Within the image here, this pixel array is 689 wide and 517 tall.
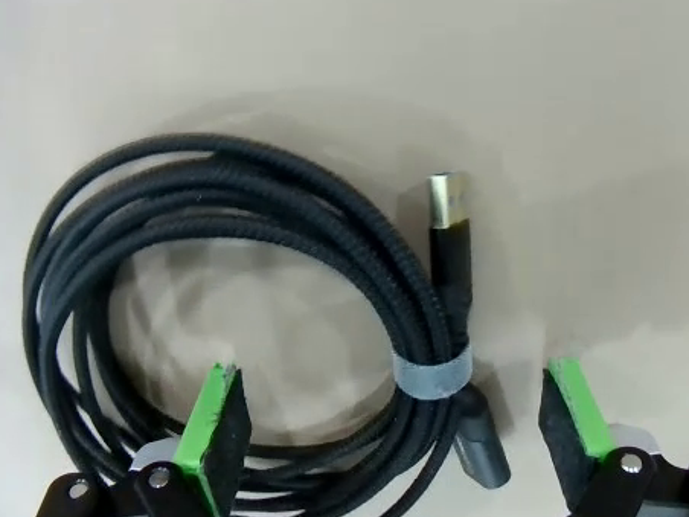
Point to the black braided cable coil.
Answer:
(220, 171)

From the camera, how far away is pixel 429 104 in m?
0.12

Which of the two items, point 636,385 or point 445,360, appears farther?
point 636,385

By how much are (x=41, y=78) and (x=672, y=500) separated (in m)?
0.18

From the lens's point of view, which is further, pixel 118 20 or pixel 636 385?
pixel 636 385

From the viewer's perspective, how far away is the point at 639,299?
5.47 inches

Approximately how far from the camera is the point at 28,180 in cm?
14.4

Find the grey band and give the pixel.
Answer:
(432, 374)

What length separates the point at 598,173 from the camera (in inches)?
4.98

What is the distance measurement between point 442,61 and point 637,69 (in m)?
0.05

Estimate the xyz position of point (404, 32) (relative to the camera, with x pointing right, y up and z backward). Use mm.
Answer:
(13, 52, -119)

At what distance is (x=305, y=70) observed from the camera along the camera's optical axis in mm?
125

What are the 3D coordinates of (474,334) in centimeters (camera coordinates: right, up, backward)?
(3.6, -2.1, -14.8)

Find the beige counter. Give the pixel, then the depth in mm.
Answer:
[627,40], 112 mm

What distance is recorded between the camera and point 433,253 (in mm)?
128

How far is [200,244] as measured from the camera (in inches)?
5.73

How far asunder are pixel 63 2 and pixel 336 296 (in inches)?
4.29

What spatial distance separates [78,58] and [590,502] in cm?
15.5

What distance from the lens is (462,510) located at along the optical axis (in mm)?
178

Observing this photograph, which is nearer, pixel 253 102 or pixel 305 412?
pixel 253 102
